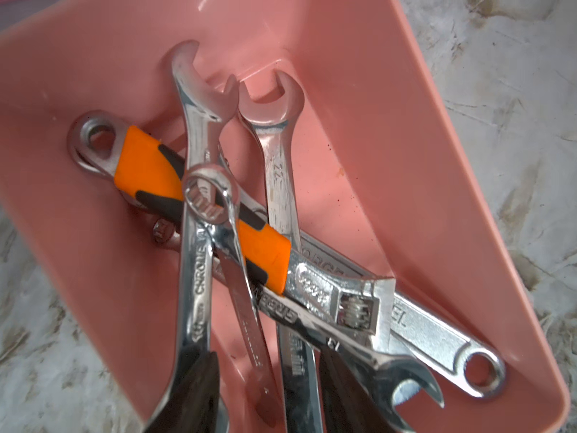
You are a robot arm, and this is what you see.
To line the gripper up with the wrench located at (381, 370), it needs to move 5 centimeters right.
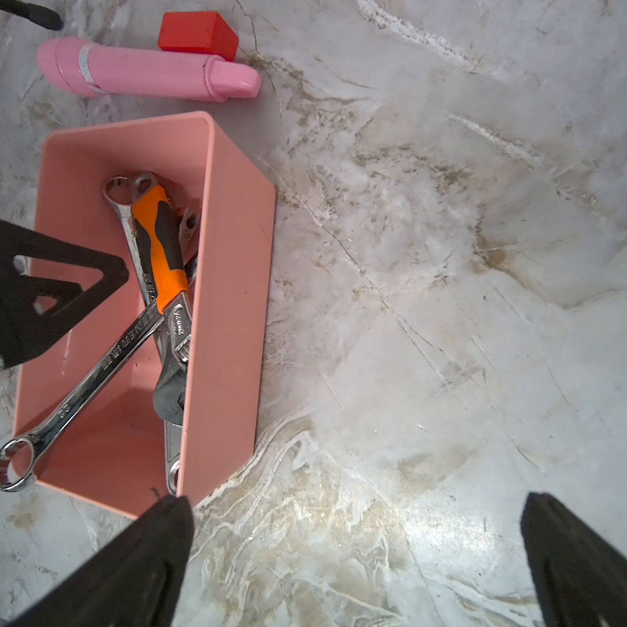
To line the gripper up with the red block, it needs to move 14 centimeters left.
